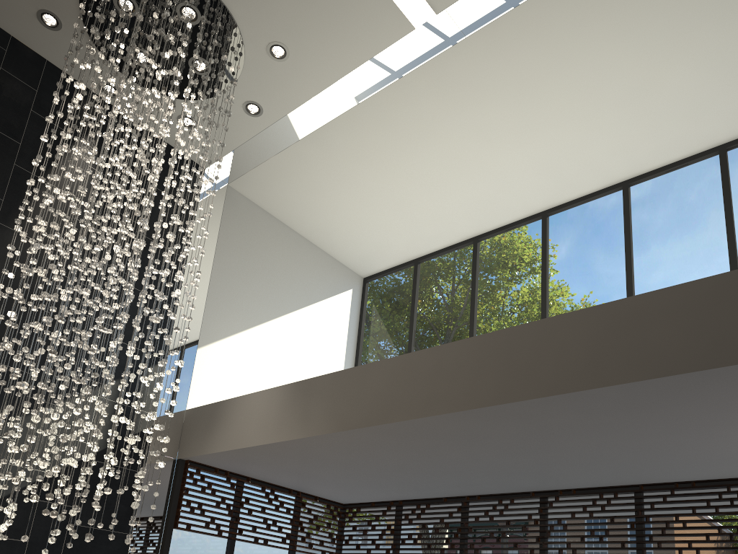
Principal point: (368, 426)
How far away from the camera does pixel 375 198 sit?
686 cm

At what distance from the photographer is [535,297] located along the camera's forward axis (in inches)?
260

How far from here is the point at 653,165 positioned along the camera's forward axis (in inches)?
237

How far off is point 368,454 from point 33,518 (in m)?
2.70

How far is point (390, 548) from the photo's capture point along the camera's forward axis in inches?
268

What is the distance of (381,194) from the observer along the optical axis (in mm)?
6795

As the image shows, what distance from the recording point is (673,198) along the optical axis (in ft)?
19.3

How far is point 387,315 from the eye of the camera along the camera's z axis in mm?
8011

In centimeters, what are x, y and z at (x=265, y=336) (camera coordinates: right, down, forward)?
(-117, -101, 700)

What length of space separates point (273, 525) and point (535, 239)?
421cm

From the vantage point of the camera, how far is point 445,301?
24.4 feet

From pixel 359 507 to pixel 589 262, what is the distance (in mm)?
3645

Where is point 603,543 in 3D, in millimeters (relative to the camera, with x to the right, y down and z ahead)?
(2020, 1008, 5352)

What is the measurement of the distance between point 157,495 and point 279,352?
3.32 metres

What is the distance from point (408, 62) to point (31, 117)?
3.24m

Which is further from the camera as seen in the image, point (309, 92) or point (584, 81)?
point (309, 92)

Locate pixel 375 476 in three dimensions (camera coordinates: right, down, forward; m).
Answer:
(0.06, 0.47, 5.89)

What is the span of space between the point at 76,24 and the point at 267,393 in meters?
3.10

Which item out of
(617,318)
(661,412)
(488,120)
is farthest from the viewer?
(488,120)

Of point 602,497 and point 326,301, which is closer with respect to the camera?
point 602,497

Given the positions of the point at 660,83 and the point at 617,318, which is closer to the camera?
the point at 617,318

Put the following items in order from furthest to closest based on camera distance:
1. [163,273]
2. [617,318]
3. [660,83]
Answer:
[660,83] > [163,273] > [617,318]

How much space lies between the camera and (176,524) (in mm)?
5737
